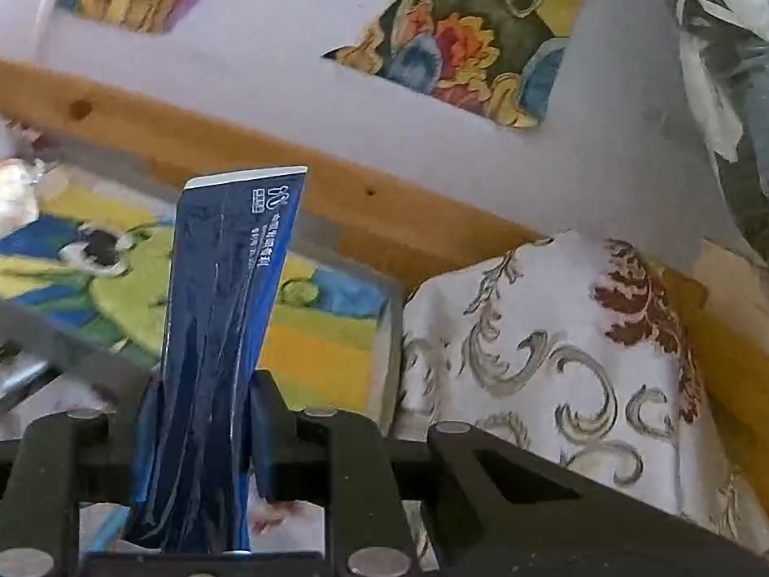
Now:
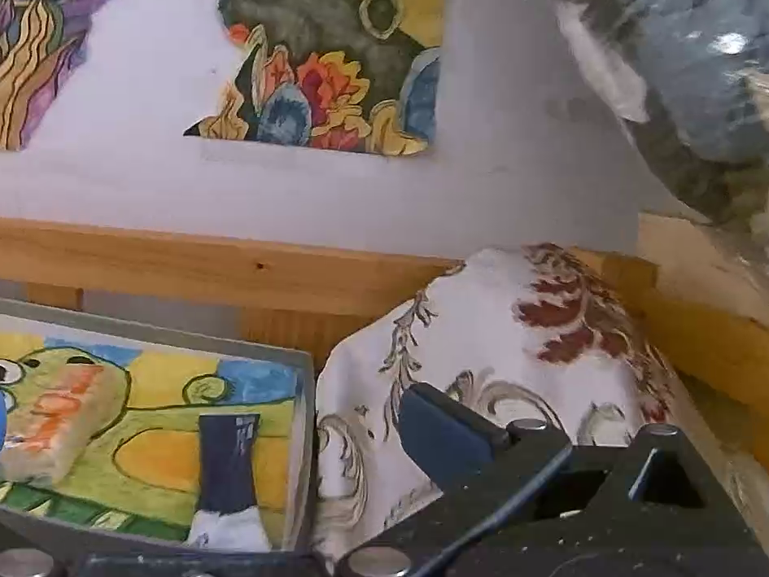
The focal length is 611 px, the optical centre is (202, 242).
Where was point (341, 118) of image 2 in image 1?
[466, 78]
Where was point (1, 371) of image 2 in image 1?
[111, 238]
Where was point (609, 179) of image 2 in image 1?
[685, 200]
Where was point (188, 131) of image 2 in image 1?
[326, 54]
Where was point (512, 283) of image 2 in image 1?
[592, 266]
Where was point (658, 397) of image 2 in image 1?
[690, 400]
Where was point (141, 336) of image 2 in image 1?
hidden
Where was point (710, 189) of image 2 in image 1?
out of view
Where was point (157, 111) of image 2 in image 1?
[301, 29]
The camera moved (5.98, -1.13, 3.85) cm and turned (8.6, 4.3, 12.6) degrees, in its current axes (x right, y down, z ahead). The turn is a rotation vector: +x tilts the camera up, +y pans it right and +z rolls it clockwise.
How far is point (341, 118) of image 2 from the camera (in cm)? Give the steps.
Match in image 1: (466, 78)
Lens distortion: too large to triangulate
Depth ≈ 56.9 cm
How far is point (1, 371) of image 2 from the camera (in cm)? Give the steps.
Match in image 1: (111, 238)
Lens distortion: too large to triangulate
Depth ≈ 47.9 cm
